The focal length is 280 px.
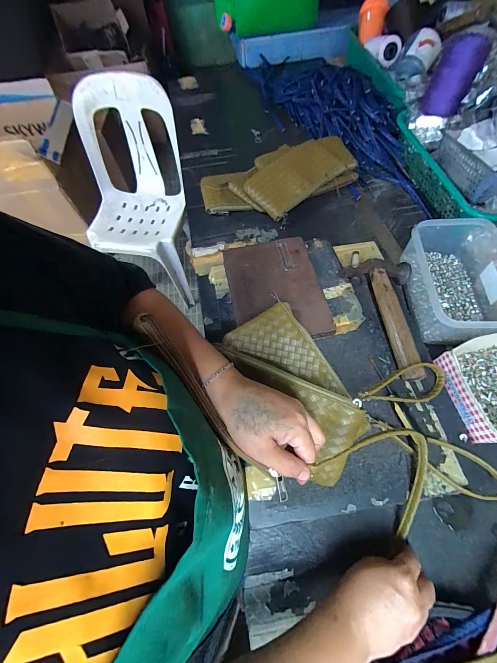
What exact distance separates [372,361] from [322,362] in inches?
3.83

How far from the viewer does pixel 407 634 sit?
0.255 metres

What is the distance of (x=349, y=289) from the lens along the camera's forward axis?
0.436m

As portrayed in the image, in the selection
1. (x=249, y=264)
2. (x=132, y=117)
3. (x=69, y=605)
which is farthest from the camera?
(x=132, y=117)

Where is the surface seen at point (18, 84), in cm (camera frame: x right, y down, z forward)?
(-106.0, -113.5, 128.6)

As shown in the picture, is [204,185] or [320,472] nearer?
[320,472]

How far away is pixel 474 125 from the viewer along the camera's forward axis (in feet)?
1.697

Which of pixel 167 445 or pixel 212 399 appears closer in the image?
pixel 167 445

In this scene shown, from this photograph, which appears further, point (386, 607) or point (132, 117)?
point (132, 117)

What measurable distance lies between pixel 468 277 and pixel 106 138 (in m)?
1.788

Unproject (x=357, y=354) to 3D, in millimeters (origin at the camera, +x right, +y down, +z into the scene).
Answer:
(167, 35, 428)

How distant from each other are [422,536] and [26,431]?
43.4 centimetres

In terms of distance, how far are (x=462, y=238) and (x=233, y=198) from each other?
0.447 m

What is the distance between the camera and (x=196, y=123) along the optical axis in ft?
2.533

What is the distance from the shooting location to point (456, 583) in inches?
12.69

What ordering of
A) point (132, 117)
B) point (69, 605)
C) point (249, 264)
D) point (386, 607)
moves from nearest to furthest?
point (69, 605) → point (386, 607) → point (249, 264) → point (132, 117)

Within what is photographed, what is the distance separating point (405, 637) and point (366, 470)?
14.5 cm

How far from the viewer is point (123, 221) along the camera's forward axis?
1253 millimetres

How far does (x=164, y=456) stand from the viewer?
0.191 m

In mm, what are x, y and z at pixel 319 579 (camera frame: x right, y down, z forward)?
(85, 296, 334)

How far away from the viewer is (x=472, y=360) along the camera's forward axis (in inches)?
16.38

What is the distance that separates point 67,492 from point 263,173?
60.4cm

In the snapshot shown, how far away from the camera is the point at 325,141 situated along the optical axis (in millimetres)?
616
